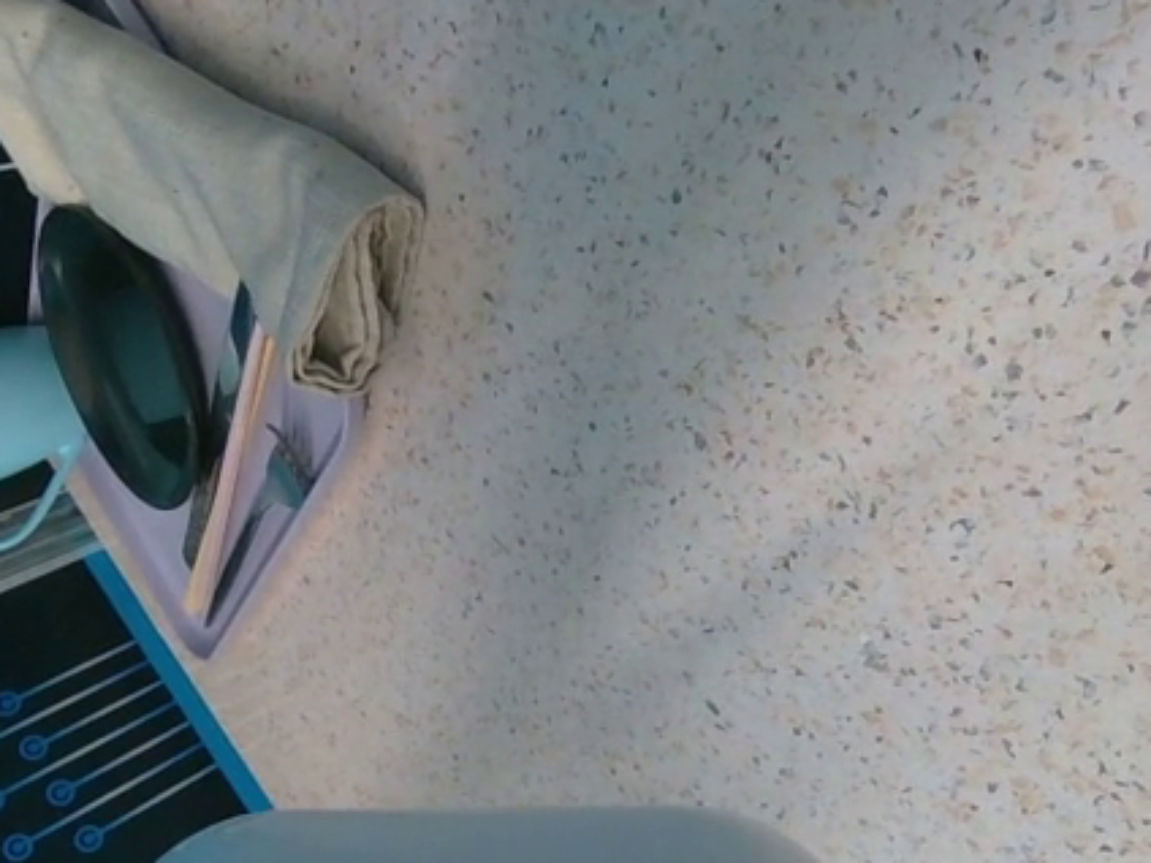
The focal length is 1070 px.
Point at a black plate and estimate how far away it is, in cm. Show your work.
Position in the image: (109, 308)
Endpoints: (72, 208), (183, 502)
Apparent size = √((183 − 72)² + (502 − 208)²) = 314 px
Physical size ≈ 14.3 cm
Depth = focal length × physical size ÷ apparent size = 1070 × 14.3 ÷ 314 = 48.7 cm
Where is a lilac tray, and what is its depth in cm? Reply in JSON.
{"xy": [321, 424], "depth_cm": 41.5}
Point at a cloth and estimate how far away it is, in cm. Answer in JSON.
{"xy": [218, 185], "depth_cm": 35.8}
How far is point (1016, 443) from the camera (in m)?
0.219
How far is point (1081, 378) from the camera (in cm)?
20.3
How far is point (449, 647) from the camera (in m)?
0.424
